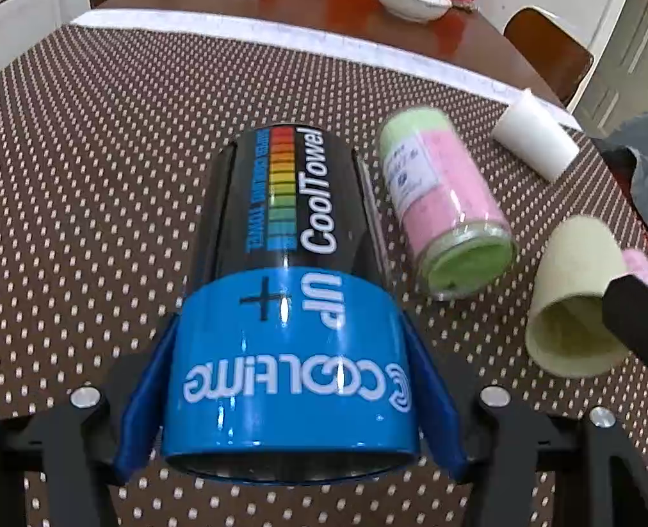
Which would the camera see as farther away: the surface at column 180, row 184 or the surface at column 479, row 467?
surface at column 180, row 184
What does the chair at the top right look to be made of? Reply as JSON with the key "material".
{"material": "wood"}
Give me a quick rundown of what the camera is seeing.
A black and blue cylindrical package lies on its side between the gripper's dark fingers, on a brown cloth with light dots. To its right are a pink and green cylindrical container with a white label, a small white cup on its side and a cream-coloured cup tipped over. Behind them is a bare brown tabletop with part of a white bowl and a chair.
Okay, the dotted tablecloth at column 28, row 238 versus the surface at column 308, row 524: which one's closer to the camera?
surface at column 308, row 524
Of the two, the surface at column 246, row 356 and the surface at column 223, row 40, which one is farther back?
surface at column 223, row 40
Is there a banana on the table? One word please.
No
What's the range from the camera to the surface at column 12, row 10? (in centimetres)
71.8
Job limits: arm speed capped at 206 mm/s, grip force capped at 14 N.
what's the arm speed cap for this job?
206 mm/s
